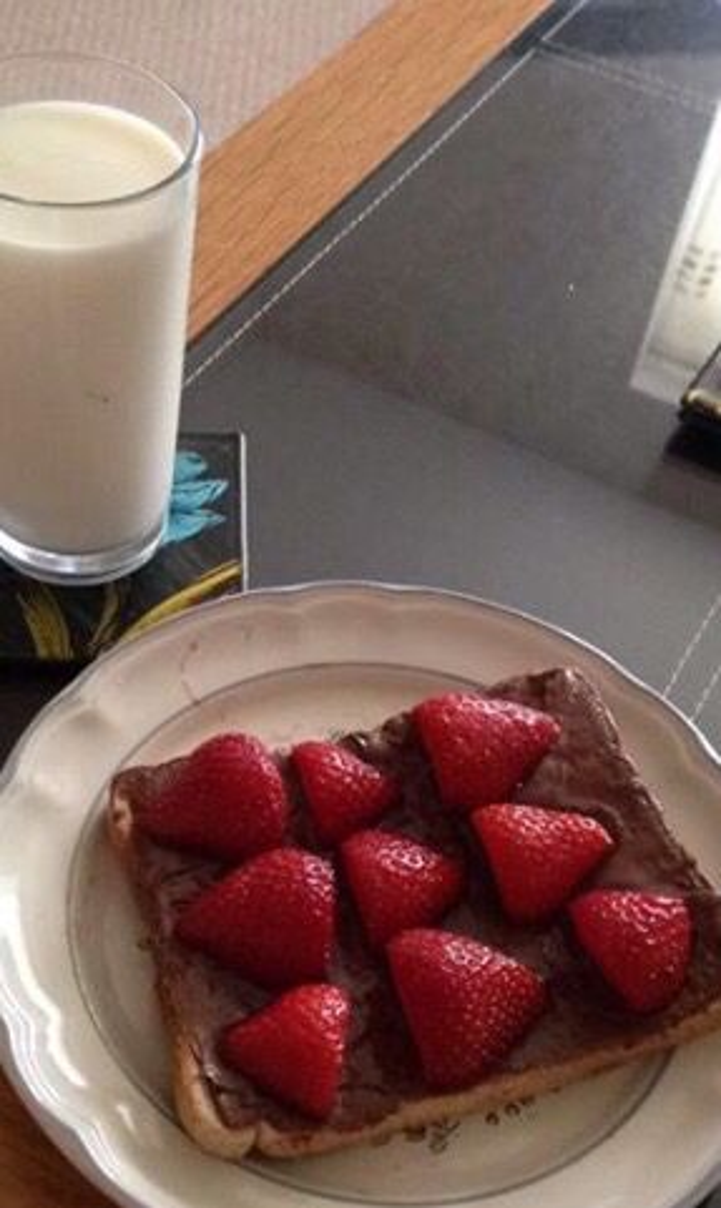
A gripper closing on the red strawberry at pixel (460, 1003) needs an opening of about 1.5 inches.
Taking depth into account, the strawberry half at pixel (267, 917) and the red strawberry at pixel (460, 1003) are 2.1 inches apart.
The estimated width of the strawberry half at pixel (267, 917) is 1.3 inches.
